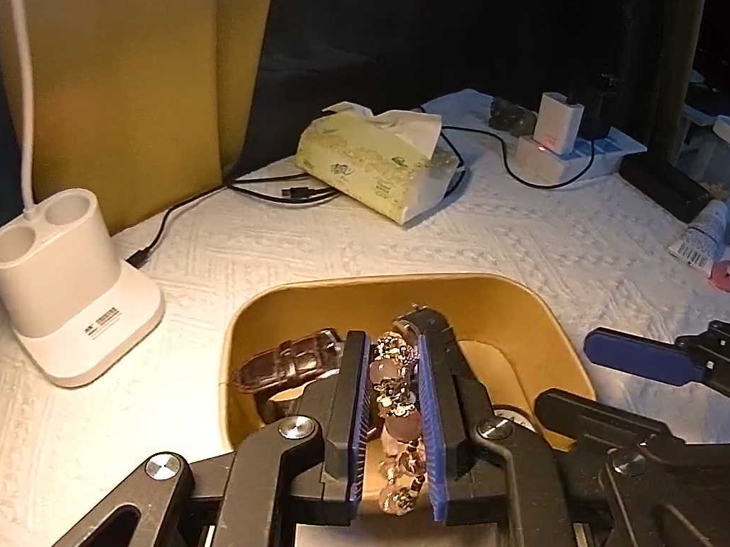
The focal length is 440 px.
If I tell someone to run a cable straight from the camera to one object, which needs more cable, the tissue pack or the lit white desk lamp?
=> the tissue pack
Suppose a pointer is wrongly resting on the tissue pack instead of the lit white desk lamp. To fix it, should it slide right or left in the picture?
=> left
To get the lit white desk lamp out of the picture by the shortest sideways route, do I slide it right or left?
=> left
